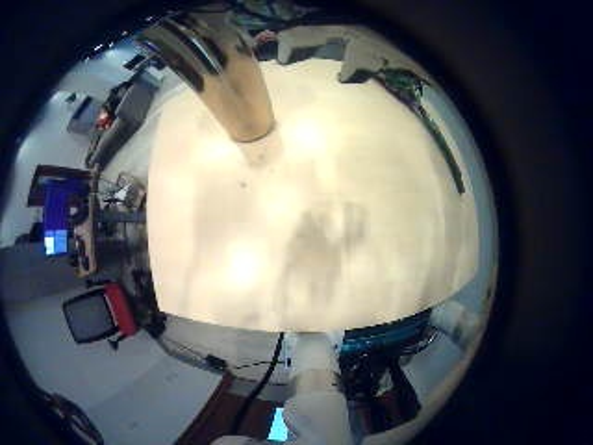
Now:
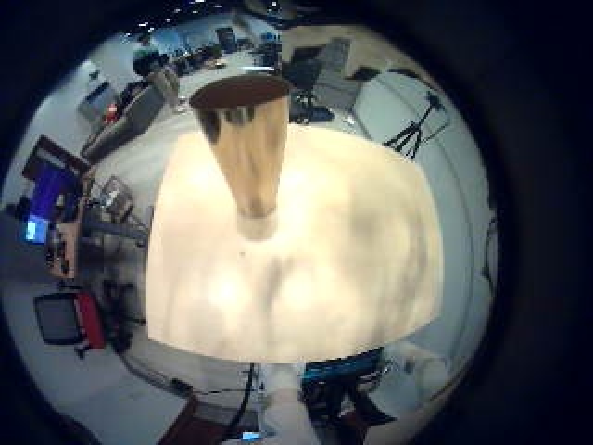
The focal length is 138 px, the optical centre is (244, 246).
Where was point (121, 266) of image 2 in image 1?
[146, 253]
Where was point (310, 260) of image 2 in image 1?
[335, 181]
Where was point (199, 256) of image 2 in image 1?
[194, 202]
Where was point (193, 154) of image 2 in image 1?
[180, 110]
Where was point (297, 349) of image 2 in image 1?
[331, 311]
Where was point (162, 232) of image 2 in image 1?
[156, 190]
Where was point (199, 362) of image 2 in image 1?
[229, 335]
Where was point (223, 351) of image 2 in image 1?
[234, 316]
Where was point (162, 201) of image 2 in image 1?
[154, 161]
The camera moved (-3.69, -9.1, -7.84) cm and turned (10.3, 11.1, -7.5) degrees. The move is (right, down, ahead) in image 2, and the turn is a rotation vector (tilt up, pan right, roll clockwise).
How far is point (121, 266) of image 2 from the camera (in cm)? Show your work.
Same point in image 1: (146, 253)
Lens distortion: too large to triangulate
Depth by eye ≈ 117.5 cm
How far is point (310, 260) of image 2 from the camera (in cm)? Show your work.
Same point in image 1: (335, 181)
Lens distortion: too large to triangulate
Depth by eye ≈ 32.5 cm
